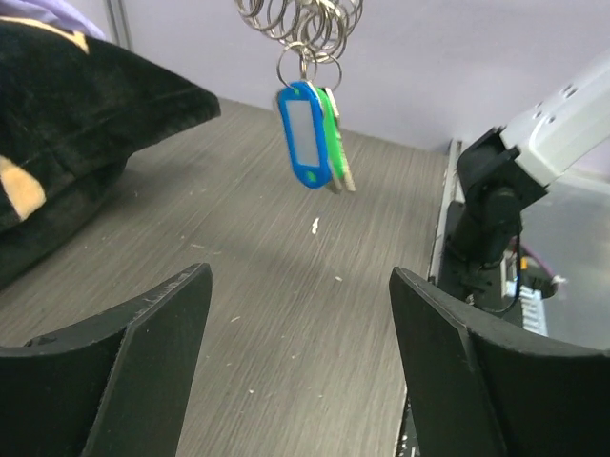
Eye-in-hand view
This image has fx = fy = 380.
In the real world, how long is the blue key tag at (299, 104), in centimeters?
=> I'd put the blue key tag at (299, 104) at 4.8cm.
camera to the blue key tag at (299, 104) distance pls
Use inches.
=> The blue key tag at (299, 104) sits about 6.4in away.
